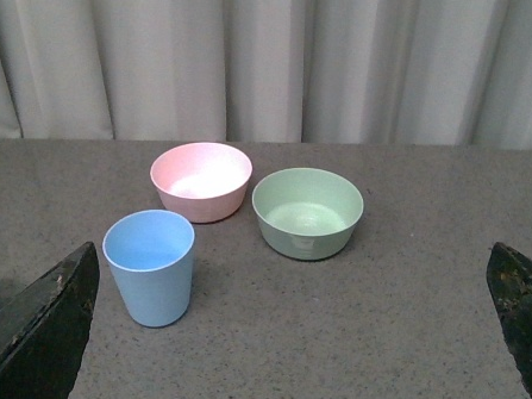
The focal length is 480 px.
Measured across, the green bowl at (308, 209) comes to 4.4 inches.
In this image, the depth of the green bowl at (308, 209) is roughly 21.9 inches.
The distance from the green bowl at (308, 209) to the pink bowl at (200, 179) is 5.7 inches.
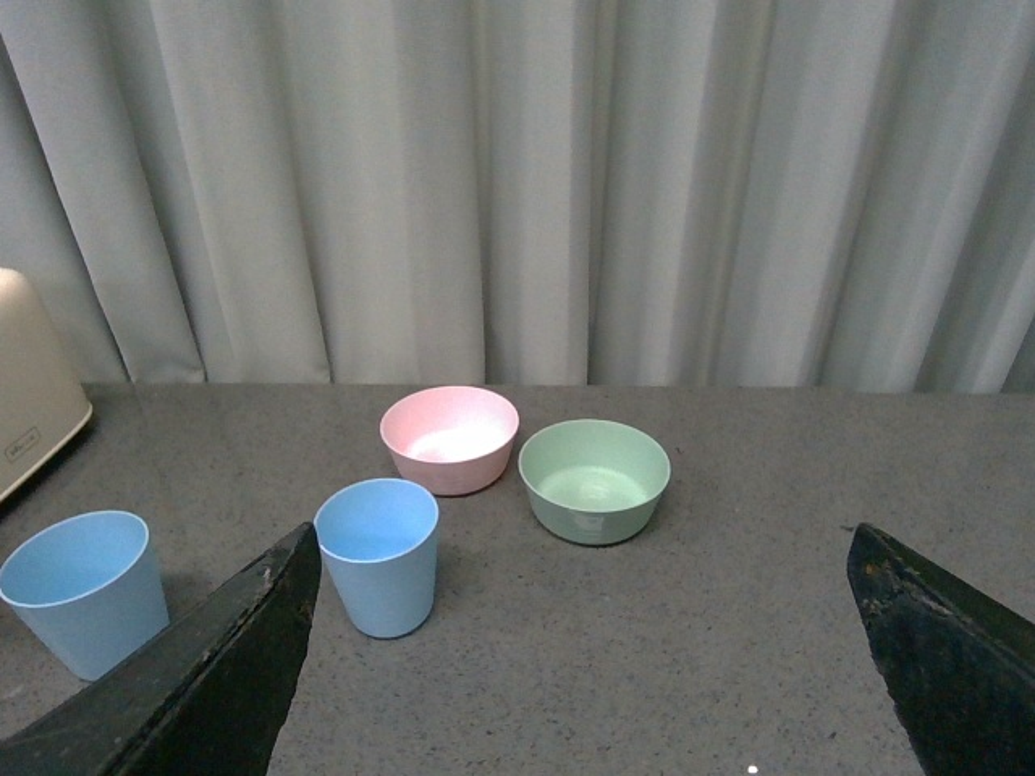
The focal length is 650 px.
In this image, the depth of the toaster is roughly 22.2 inches.
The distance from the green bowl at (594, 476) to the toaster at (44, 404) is 19.2 inches.
